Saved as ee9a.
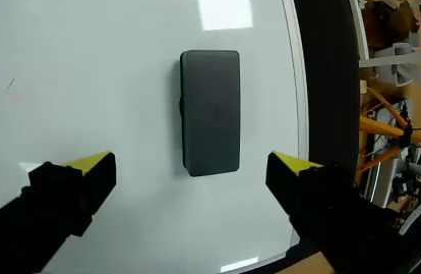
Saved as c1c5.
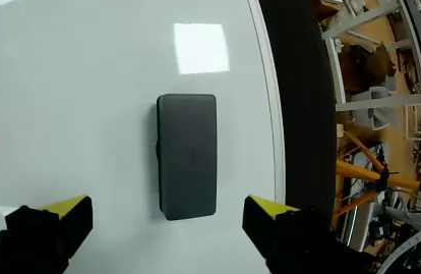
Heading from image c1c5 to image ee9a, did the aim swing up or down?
down
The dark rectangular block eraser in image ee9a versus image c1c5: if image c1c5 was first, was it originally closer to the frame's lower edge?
yes
